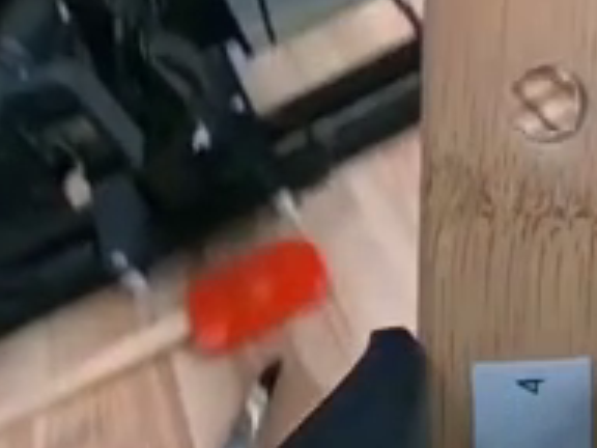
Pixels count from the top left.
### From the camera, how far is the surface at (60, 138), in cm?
Approximately 44.4cm

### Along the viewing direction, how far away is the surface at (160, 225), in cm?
Approximately 67.2cm

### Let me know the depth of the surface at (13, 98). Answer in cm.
Approximately 43.1cm

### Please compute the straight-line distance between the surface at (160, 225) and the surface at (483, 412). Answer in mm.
Approximately 585mm

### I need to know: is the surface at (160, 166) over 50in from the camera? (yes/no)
No

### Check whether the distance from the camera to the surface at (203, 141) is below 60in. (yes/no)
Yes

